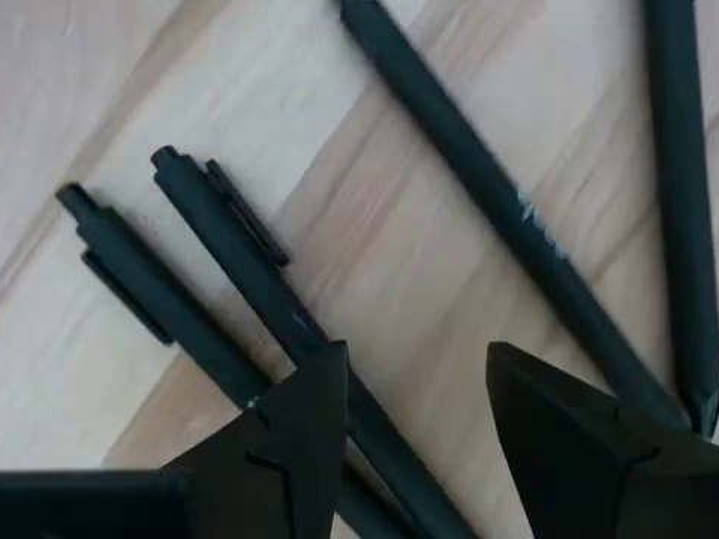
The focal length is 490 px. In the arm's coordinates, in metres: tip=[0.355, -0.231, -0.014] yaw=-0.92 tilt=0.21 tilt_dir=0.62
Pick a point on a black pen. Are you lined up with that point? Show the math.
Black pen: at (409, 77)
Spot straight below the gripper: (413, 359)
Error right in the picture ≈ -0.002 m
Error up in the picture ≈ 0.057 m
Picture right, in the arm's axes = (cos(yaw), sin(yaw)) = (cos(-0.92), sin(-0.92)) = (0.606, -0.796)
Picture up, in the arm's axes = (-sin(yaw), cos(yaw)) = (0.796, 0.606)
Move = error right × picture right + error up × picture up = -0.002 × (0.606, -0.796) + 0.057 × (0.796, 0.606) = (0.044, 0.036) m
Target = tip + move = (0.355, -0.231) + (0.044, 0.036) = (0.399, -0.195) m
Length of the move = √(0.044² + 0.036²) = 0.057 m
Lined up (within 0.02 m)? 0.057 ≥ 0.02, so no
